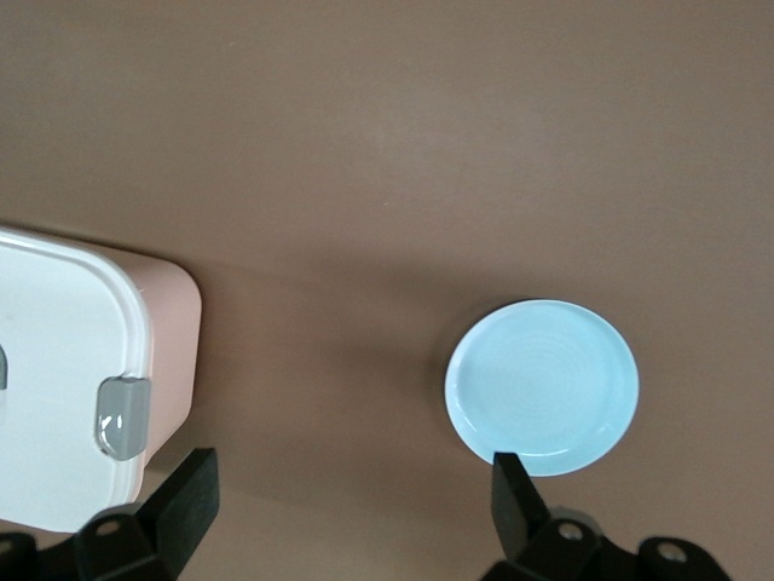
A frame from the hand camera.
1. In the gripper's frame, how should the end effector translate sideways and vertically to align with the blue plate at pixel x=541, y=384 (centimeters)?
right: 16.6 centimeters, then down: 6.8 centimeters
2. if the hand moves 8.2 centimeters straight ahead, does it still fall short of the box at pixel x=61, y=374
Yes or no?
yes
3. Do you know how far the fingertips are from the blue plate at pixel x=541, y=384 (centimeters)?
approximately 35.0 centimeters
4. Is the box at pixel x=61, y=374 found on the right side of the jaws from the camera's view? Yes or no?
no
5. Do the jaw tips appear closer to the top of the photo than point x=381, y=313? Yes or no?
no
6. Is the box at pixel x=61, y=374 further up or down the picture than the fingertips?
up
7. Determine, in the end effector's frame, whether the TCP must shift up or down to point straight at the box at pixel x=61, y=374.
down
